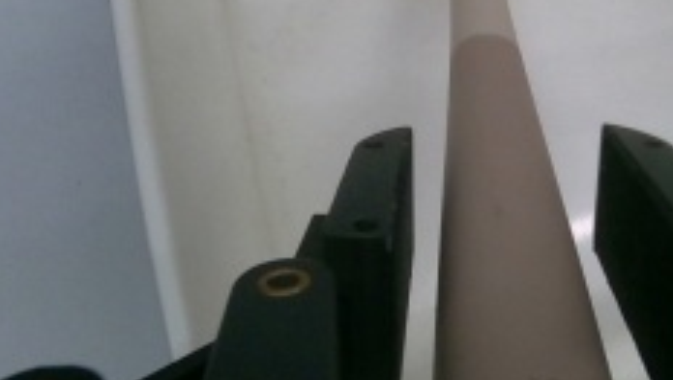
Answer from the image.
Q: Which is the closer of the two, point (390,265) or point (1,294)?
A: Point (390,265).
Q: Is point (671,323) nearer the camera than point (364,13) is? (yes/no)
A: Yes.
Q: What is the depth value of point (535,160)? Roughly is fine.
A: 96 mm.
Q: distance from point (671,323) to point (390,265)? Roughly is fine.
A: 35 mm.
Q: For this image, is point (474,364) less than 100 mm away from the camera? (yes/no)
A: Yes.
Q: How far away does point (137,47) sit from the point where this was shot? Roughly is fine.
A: 92 mm.
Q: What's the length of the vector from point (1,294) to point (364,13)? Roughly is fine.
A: 130 mm.
